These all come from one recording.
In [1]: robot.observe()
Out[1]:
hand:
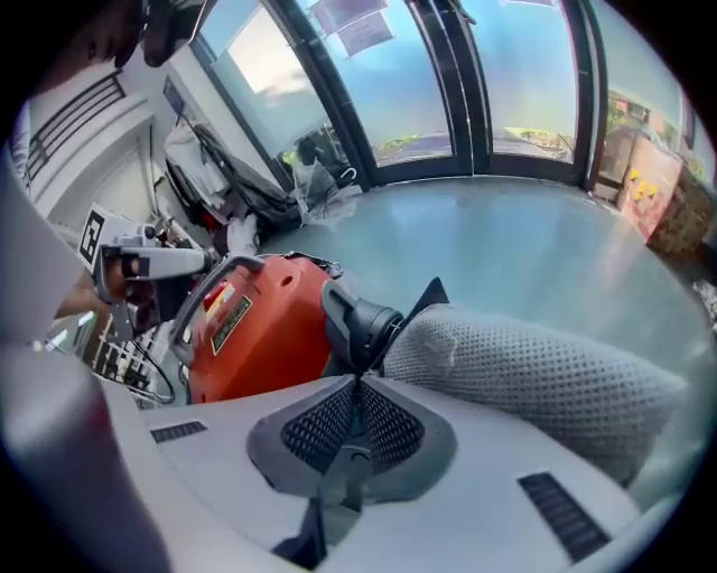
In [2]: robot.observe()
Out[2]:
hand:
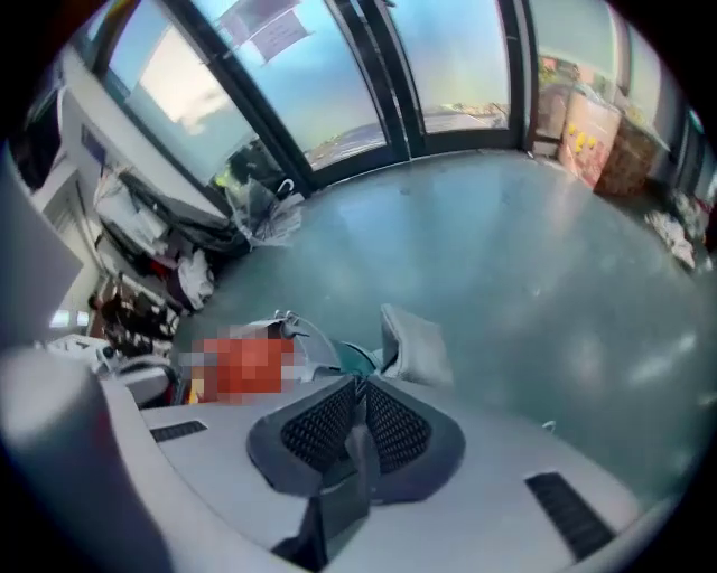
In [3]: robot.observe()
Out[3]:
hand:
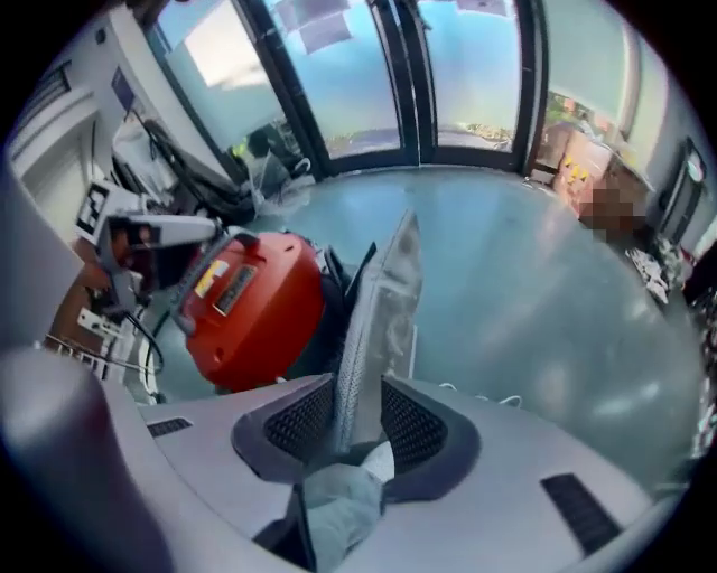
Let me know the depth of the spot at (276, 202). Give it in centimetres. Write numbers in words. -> one hundred eighteen centimetres
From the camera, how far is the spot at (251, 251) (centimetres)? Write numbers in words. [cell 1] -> one hundred forty centimetres
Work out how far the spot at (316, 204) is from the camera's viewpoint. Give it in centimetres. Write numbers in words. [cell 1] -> one hundred twenty-five centimetres
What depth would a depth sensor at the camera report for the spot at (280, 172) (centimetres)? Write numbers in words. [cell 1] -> one hundred forty-nine centimetres
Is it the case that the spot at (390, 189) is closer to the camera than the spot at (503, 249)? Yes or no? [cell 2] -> no
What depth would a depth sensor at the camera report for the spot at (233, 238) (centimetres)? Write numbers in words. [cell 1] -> one hundred thirty-nine centimetres
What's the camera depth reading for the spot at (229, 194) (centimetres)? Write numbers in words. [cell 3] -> one hundred eight centimetres
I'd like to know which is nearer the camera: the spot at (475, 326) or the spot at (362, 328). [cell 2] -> the spot at (475, 326)
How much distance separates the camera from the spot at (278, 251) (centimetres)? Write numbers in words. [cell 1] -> one hundred twenty-seven centimetres
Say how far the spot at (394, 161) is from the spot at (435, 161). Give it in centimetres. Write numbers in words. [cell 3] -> thirty centimetres
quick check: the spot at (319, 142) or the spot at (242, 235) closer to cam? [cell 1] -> the spot at (319, 142)
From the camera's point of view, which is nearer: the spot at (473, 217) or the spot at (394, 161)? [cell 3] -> the spot at (473, 217)
